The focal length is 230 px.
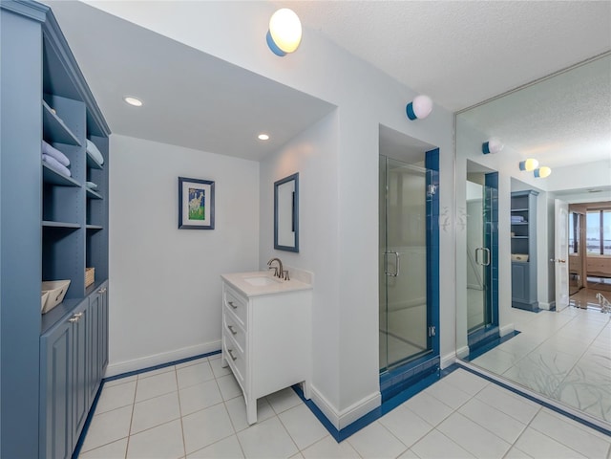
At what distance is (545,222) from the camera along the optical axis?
8.00 ft

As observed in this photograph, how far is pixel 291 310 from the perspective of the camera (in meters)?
1.78

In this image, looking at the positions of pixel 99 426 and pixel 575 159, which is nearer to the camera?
pixel 99 426

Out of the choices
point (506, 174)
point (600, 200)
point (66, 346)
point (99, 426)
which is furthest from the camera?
point (506, 174)

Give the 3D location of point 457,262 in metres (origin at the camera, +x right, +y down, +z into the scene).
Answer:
(1.63, 0.35, 2.44)

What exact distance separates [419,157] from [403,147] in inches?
16.4

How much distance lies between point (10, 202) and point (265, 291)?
130cm

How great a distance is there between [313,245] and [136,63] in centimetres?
155

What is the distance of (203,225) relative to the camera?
251cm

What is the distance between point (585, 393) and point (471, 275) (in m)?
1.17

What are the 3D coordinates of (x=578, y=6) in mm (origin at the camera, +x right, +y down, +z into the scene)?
(1536, -1256, 1285)

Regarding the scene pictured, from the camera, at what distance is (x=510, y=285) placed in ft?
8.25

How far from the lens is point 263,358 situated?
166cm

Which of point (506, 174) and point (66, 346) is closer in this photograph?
point (66, 346)

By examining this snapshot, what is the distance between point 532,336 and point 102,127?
4.52 m

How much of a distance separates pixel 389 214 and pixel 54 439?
2.54 m

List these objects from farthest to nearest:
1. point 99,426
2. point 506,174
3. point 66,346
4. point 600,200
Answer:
point 506,174 > point 600,200 > point 99,426 > point 66,346

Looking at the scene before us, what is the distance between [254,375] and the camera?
63.9 inches

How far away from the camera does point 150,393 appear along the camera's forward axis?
1878 millimetres

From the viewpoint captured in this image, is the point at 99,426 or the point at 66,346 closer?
the point at 66,346

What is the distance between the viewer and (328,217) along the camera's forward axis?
168cm

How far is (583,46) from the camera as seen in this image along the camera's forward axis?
1.58 metres

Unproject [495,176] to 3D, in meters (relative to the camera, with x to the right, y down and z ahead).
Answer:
(2.19, -0.61, 2.62)
